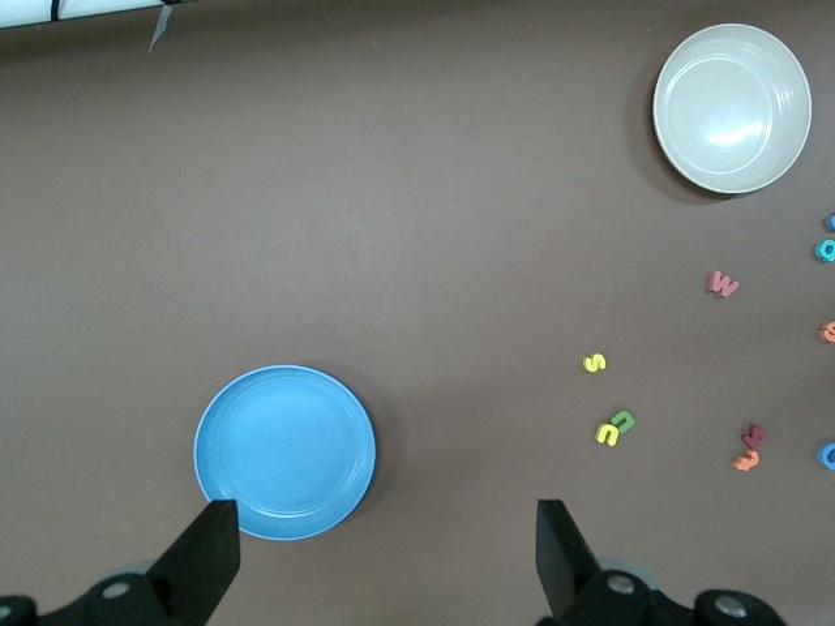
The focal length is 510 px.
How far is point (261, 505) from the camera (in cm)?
57.8
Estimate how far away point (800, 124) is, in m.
0.609
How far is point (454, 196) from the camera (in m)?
0.589
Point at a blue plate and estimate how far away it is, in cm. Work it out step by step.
Position in the image: (285, 449)
Edges: (223, 389), (347, 514)
Apparent span = sqrt((347 - 223)**2 + (514 - 389)**2) = 176 px
Real span ~ 19.8 cm
Distance from the camera = focal length * real span / apparent span = 510 * 19.8 / 176 = 57.4 cm
